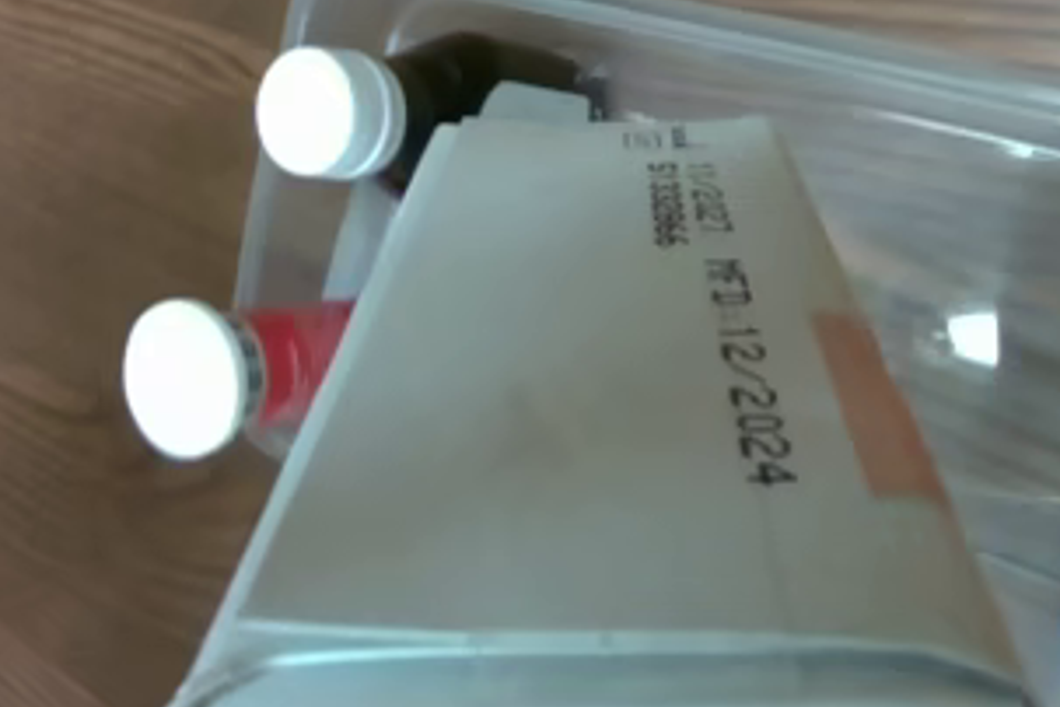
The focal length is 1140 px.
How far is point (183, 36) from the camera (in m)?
0.436
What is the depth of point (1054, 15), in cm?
29.8
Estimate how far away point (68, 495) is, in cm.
47.8
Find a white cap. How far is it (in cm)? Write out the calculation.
Position in the image: (330, 96)
Opposite edges: (256, 106), (405, 121)
Apparent size = √((405 − 256)² + (121 − 106)²) = 150 px
Real size ≈ 3.5 cm
Distance = focal length × real size / apparent size = 1140 × 3.5 / 150 = 26.6 cm
